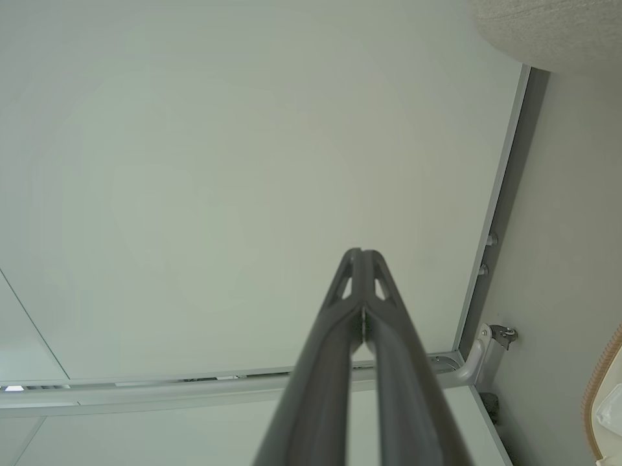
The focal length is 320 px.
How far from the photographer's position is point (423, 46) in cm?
57.9

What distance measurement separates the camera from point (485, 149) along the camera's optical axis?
2.212ft

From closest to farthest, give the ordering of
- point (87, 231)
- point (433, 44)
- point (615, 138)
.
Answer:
point (615, 138)
point (433, 44)
point (87, 231)

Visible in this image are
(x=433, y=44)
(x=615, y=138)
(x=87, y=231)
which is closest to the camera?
(x=615, y=138)

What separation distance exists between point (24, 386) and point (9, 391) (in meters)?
0.04

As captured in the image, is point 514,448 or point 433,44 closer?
point 433,44

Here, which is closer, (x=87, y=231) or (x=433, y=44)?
(x=433, y=44)

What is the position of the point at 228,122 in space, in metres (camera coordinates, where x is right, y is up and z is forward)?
(-0.152, 0.207, 0.617)

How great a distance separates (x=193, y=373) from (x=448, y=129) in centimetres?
94.4

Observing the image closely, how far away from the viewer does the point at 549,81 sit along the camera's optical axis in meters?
0.60

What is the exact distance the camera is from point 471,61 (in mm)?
590

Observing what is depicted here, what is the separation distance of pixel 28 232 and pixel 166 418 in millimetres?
560

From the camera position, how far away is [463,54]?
0.58 meters

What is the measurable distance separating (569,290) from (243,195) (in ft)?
2.31

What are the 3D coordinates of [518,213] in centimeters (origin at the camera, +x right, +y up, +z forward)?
(51.3, 4.9, 72.8)

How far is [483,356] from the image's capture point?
821 mm

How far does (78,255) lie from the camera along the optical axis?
75.1 centimetres

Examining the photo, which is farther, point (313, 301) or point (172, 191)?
point (313, 301)

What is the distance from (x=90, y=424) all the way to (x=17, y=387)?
0.26 metres

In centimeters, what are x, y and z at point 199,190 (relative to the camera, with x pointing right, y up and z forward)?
(-22.7, 8.8, 68.7)

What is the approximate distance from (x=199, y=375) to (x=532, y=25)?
1.06 m

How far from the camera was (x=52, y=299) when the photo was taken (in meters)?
0.81

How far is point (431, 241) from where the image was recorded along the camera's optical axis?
0.79 meters
